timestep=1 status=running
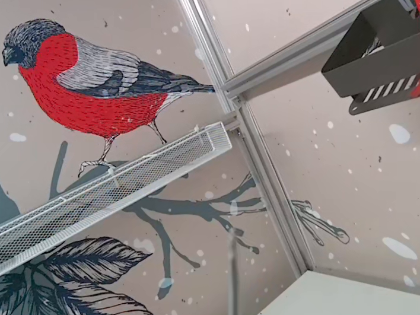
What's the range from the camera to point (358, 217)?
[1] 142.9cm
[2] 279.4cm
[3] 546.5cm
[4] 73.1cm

[4]

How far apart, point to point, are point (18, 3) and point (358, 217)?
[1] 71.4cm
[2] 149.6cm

[1]

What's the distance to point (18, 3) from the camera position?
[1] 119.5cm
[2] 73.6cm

[2]

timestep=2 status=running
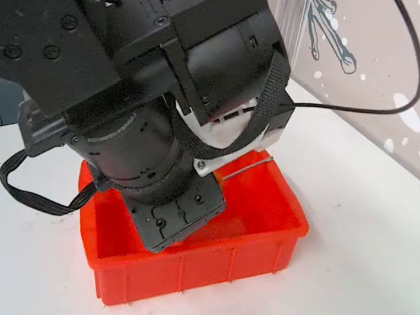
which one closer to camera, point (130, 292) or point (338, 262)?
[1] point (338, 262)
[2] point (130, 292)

[2]

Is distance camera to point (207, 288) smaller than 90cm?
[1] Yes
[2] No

[1]

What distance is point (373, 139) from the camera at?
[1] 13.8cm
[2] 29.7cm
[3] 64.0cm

[3]

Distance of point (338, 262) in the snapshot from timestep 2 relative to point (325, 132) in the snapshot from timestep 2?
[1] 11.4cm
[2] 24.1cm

[2]

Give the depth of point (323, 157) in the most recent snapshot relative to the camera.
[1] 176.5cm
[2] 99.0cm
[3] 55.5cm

[3]

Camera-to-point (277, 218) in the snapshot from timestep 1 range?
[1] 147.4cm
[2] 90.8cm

[2]

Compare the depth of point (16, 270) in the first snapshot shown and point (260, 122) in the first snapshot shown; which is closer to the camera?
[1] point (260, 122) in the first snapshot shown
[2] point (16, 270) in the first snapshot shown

[2]

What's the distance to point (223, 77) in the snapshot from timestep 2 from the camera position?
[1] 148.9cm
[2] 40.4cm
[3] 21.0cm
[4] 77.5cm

[3]

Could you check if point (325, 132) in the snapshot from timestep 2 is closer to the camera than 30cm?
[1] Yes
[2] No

[2]

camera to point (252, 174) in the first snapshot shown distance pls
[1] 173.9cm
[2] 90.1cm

[2]

